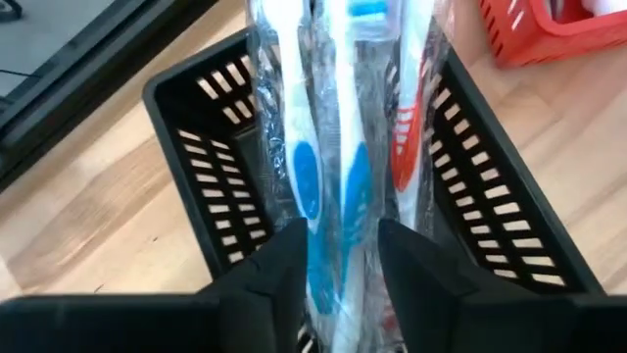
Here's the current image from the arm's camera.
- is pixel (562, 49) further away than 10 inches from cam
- no
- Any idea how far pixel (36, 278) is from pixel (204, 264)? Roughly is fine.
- approx. 4 inches
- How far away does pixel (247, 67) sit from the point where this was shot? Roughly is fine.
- approx. 5 inches
